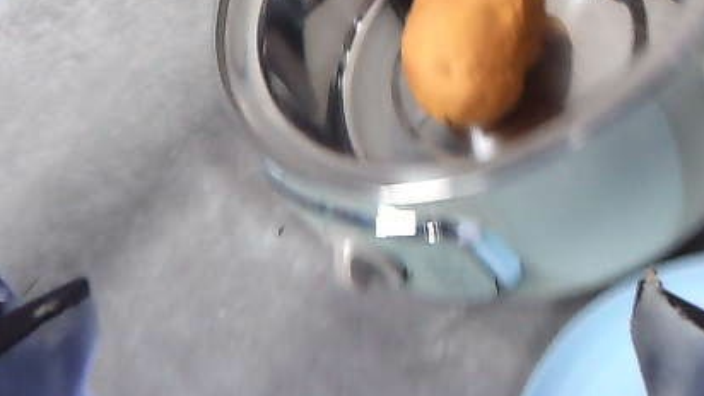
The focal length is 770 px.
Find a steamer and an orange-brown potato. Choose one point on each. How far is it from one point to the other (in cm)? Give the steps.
Steamer: at (610, 205), depth ≈ 29.2 cm
Orange-brown potato: at (472, 26), depth ≈ 34.4 cm
Offset across the image ≈ 8.9 cm
Depth offset = 34.4 - 29.2 = 5.2 cm
Straight-line distance = √(offset across the image² + depth offset²) = √(8.9² + 5.2²) = 10.3 cm
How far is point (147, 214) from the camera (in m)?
0.534
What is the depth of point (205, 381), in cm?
44.8
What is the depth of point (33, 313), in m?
0.114
